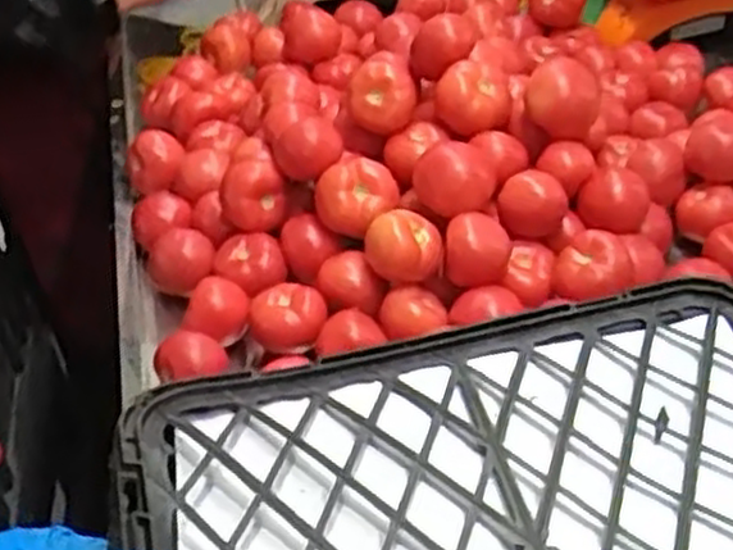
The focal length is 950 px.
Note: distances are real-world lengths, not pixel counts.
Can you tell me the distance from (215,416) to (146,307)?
494 millimetres

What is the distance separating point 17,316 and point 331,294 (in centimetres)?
54.0

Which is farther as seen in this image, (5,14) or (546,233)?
(5,14)

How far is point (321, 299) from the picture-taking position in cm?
87.5

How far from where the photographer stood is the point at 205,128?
1.082m

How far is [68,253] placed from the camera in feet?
5.071

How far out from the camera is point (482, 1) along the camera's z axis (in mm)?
1213

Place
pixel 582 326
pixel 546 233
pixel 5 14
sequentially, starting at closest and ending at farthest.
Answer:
pixel 582 326, pixel 546 233, pixel 5 14

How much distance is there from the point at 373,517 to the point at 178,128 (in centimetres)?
77.0

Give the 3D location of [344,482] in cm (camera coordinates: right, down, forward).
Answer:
(-1.0, 9.5, 43.5)

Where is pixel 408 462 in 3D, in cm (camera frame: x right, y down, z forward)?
(2.0, 8.8, 44.3)

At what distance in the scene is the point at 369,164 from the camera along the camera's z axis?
0.918 m

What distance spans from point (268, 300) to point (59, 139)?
20.40 inches

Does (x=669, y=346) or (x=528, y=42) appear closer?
(x=669, y=346)

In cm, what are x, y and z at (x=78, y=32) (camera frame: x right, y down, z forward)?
(-34.2, -28.9, 119.7)

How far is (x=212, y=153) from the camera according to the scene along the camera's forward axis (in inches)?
41.42

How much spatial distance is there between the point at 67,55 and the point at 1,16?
112 millimetres

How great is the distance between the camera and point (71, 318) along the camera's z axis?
1.609m

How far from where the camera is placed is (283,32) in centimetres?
125.2

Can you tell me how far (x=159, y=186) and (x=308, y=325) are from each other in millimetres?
300

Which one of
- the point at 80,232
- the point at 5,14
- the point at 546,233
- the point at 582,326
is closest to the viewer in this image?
the point at 582,326

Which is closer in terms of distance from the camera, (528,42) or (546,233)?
(546,233)

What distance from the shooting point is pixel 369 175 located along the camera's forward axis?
91.0 centimetres
